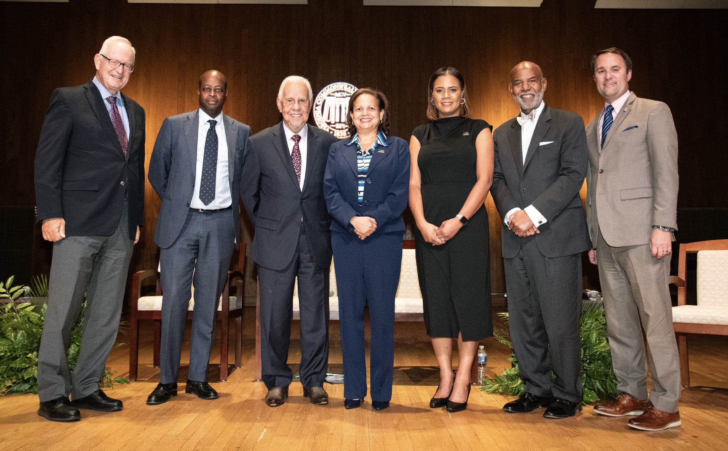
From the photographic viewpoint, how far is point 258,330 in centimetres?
362

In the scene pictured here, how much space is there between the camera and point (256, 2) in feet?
24.9

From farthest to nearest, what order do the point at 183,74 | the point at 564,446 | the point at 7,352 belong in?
the point at 183,74
the point at 7,352
the point at 564,446

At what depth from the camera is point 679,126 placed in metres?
7.63

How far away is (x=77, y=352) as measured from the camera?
3.18 m

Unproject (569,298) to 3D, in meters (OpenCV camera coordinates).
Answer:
(1.04, 0.37, 2.59)

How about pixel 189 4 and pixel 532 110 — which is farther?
pixel 189 4

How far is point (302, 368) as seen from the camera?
2873mm

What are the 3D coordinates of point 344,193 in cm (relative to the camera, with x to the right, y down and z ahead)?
(-10, -17, 271)

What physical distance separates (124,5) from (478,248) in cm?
735

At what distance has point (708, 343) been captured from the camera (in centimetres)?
488

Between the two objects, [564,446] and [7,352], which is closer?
[564,446]

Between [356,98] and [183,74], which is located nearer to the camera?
[356,98]

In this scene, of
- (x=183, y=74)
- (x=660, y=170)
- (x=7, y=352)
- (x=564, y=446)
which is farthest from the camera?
(x=183, y=74)

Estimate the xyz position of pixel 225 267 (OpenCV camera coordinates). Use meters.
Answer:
(-0.83, 0.25, 3.06)

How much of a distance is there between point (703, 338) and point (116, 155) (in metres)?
5.58

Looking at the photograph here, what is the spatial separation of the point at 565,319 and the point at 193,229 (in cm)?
209

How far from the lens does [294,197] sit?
2.82m

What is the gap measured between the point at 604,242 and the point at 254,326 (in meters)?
4.48

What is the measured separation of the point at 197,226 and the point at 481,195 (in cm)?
162

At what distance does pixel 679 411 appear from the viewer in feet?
8.83

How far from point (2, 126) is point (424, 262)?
24.7 ft

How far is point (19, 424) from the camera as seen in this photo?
2.40 meters
